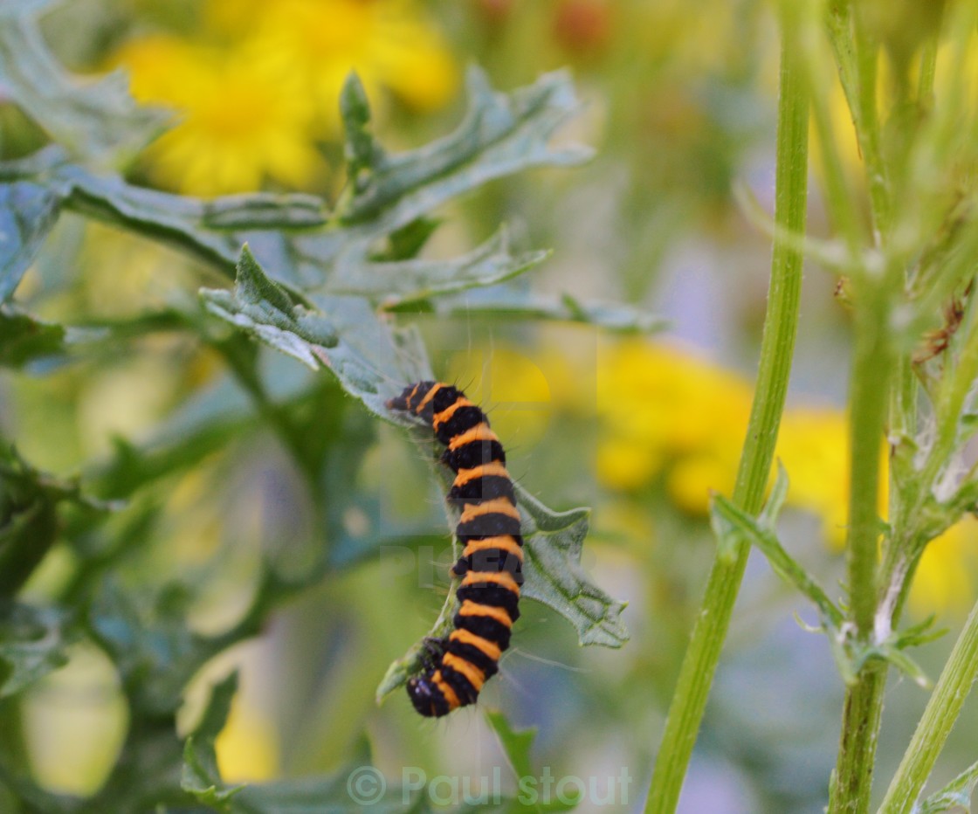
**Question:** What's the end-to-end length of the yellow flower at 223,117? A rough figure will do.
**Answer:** 0.02 m

